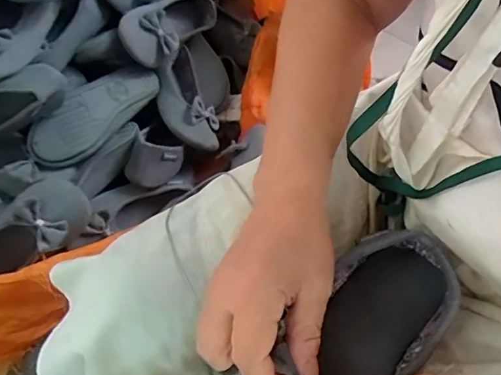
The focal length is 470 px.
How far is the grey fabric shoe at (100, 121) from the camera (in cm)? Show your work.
Opposite edges: (39, 162), (142, 69)
Physical span across the line of sight ≈ 23.1 cm
Span in the image = √((142 − 39)² + (162 − 69)²) = 139 px
Distance = focal length × physical span / span in the image = 470 × 23.1 / 139 = 78.1 cm
